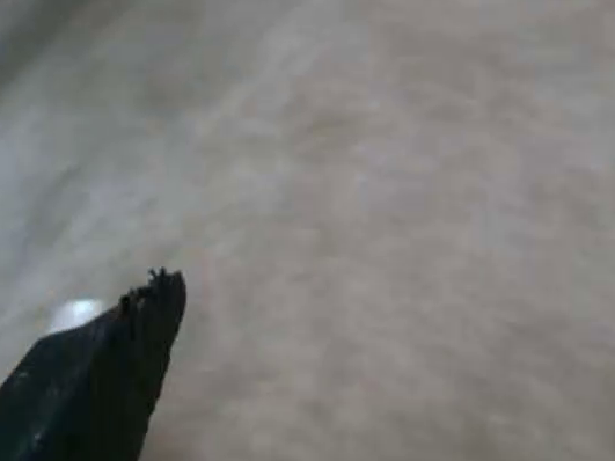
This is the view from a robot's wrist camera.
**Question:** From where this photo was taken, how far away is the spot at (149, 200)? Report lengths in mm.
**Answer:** Around 380 millimetres

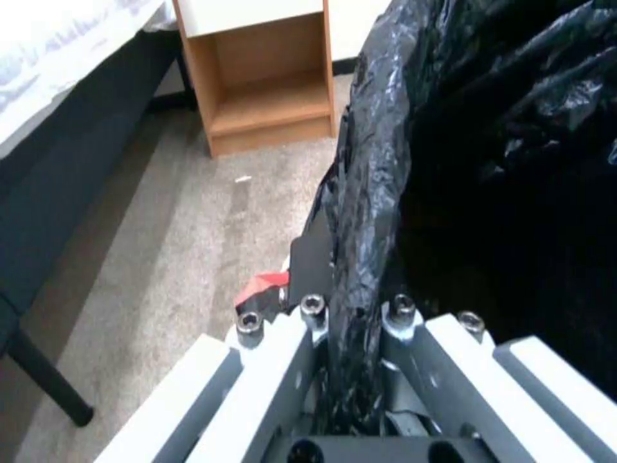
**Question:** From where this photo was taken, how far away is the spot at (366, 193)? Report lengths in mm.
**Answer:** Around 90 millimetres

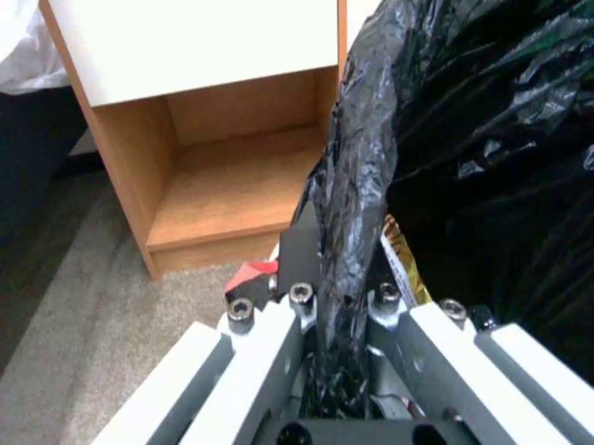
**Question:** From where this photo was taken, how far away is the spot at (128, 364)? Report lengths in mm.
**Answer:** Around 496 millimetres

